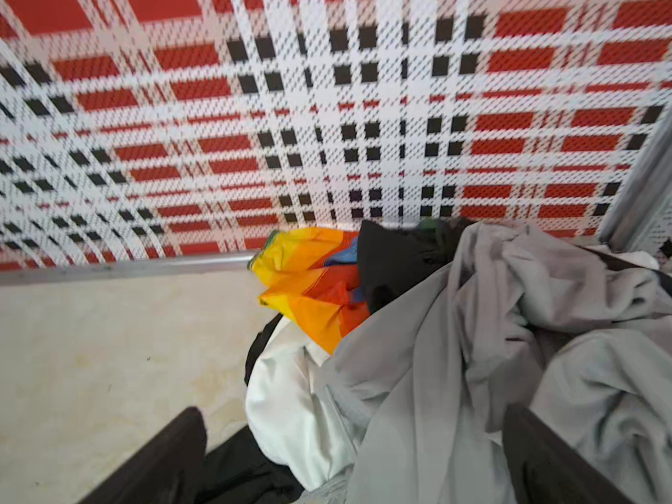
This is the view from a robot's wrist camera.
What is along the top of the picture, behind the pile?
A plaid-patterned mesh panel
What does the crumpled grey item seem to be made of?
Fabric
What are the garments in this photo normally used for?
Wearing
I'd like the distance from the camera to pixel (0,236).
22.2 inches
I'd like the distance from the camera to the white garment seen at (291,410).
11.4 inches
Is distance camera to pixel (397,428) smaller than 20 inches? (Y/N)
Y
